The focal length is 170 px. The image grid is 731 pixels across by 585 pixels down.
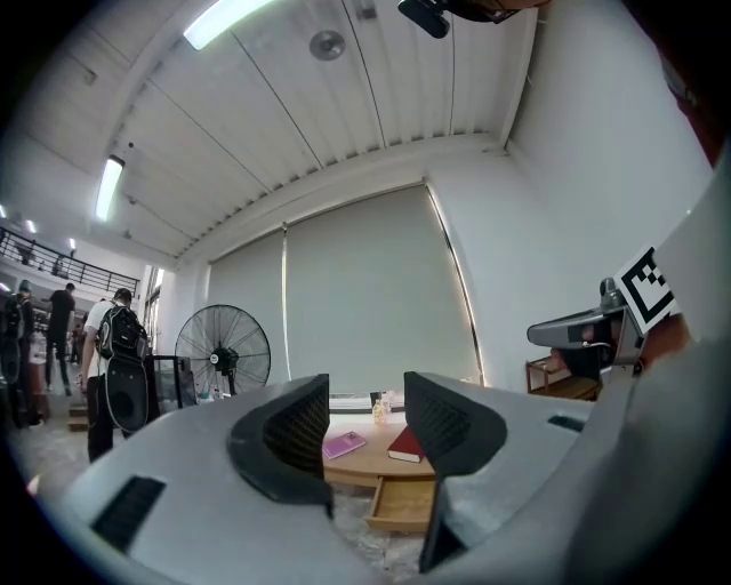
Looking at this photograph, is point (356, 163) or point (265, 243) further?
point (265, 243)

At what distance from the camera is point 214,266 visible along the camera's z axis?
230.9 centimetres

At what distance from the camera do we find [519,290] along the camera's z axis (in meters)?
1.074

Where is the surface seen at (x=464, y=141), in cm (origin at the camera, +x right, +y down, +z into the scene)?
(103.5, -163.0, 137.5)

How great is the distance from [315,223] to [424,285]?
4.612 ft

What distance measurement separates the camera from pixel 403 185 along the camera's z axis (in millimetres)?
1714

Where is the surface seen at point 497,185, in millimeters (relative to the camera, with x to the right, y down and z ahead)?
(1242, -1023, 1287)

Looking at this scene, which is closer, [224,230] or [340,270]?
[340,270]

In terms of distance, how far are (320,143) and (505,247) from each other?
1.963 meters

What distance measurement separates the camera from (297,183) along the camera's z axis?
175.6 centimetres

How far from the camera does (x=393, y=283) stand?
5.037 feet

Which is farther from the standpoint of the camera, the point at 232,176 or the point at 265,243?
the point at 265,243

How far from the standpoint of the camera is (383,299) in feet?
5.005

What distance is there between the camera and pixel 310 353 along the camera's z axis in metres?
1.581

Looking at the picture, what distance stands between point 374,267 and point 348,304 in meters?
0.415

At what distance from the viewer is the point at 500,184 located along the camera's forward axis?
1.280 meters

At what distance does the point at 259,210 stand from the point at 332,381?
2.146 metres
